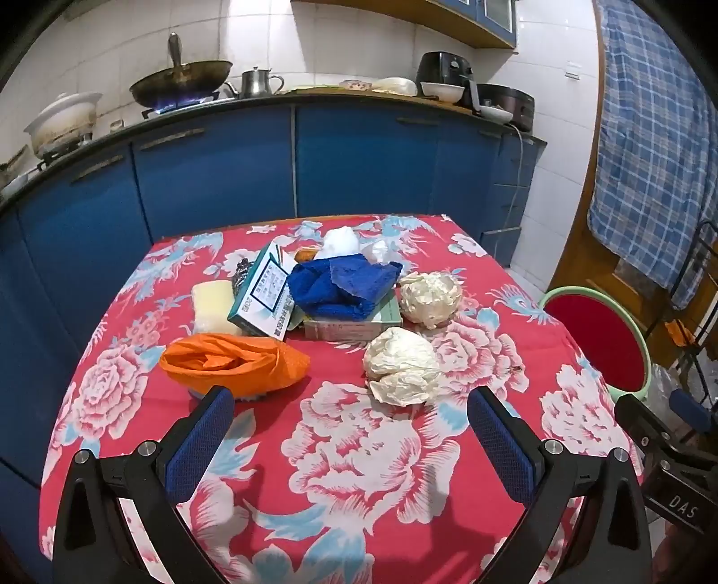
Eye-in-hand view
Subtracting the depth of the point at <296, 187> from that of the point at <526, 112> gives 196 mm.
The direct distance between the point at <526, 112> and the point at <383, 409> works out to 1383 mm.
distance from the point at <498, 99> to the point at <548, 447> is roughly 1369 mm
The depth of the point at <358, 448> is 171 mm.
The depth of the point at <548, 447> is 60 mm.
